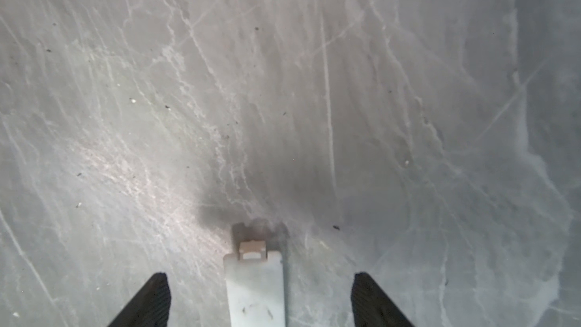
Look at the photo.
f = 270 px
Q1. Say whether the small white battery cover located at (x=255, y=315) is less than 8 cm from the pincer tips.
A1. Yes

